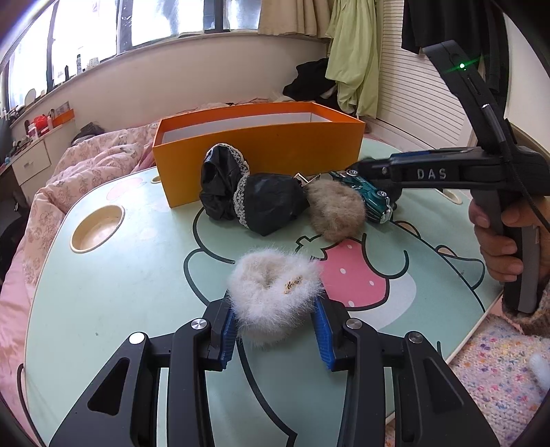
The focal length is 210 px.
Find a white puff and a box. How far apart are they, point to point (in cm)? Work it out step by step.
White puff: pixel (273, 291), depth ≈ 9.9 cm
Box: pixel (261, 151), depth ≈ 19.4 cm
Difference in the image plane ≈ 10.5 cm
Depth difference = 19.4 - 9.9 = 9.5 cm
Straight-line distance = √(difference in the image plane² + depth difference²) = √(10.5² + 9.5²) = 14.2 cm
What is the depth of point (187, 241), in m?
0.16
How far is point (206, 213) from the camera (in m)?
0.19
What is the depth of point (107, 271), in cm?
13.1
